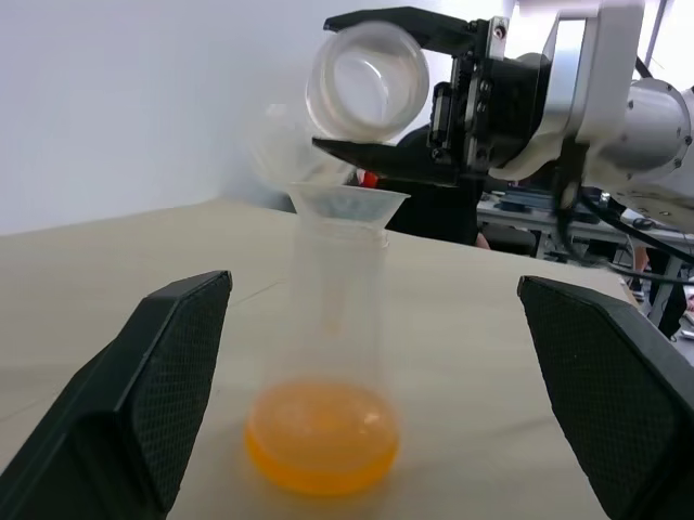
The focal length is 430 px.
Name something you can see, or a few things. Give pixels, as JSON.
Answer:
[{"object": "orange liquid", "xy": [322, 434]}, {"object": "bottle", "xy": [332, 359]}, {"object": "funnel", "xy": [347, 207]}]

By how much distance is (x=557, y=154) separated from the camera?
0.201 meters

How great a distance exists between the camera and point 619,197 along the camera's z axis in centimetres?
26.5

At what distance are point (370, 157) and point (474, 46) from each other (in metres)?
0.070

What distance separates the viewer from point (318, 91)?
0.672 feet

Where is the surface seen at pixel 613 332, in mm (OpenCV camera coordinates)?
(43, 11, 69)

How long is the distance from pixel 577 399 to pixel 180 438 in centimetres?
7.0

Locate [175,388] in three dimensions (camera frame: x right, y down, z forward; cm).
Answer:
(-2.8, 2.1, 6.9)

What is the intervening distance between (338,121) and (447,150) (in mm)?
55

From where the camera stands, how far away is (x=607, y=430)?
68 millimetres

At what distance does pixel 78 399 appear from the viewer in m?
0.057

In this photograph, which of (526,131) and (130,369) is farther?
(526,131)

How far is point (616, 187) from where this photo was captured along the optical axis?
25.2cm

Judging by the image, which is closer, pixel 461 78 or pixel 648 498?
pixel 648 498

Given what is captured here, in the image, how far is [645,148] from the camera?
219 millimetres

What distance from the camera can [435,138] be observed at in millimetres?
211

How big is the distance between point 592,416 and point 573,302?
0.067 ft

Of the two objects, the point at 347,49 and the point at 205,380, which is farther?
the point at 347,49
